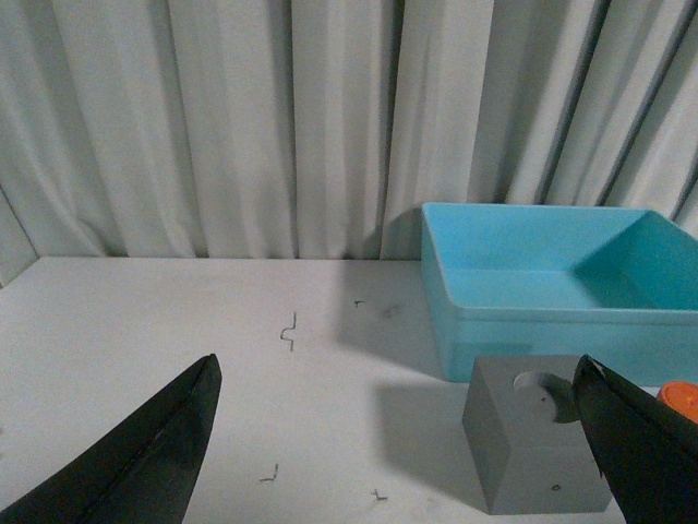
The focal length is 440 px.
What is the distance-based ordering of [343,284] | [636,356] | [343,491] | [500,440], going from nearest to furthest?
[500,440] < [343,491] < [636,356] < [343,284]

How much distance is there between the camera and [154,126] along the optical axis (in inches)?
20.81

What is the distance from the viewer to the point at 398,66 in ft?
1.63

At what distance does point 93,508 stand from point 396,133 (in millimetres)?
523

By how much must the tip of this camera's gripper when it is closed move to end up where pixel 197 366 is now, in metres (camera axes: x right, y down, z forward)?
(-0.041, -0.001, -0.009)

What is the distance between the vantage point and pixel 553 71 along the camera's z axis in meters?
0.51

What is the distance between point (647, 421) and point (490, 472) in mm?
285

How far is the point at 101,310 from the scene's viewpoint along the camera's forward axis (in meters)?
0.54

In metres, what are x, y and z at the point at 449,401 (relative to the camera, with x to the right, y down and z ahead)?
(0.099, 0.130, 0.427)

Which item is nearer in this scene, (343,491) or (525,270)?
(343,491)

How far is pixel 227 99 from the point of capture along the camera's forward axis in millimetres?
509

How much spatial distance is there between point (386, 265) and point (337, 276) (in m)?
0.08

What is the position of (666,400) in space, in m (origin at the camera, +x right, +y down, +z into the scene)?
(0.238, 0.099, 0.323)

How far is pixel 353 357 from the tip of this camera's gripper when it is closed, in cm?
38.4

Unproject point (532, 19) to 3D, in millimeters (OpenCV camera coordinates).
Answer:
(208, -283, 489)

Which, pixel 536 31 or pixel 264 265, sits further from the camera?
pixel 264 265

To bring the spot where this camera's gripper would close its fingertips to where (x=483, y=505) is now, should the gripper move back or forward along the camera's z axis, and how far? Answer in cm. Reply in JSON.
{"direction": "forward", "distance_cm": 23.5}

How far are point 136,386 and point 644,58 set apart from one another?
0.66 meters

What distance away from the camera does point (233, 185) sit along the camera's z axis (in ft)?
1.87

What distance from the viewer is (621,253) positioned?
0.61 meters

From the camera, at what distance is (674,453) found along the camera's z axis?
7.2 centimetres

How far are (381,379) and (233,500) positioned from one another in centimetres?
18.0

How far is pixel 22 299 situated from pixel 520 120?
673 mm

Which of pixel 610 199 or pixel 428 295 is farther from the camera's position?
pixel 610 199

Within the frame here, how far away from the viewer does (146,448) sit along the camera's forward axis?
0.231 feet

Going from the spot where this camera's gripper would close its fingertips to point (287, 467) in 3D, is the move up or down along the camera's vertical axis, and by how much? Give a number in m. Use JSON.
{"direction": "down", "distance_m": 0.146}

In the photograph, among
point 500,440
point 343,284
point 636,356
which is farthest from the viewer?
point 343,284
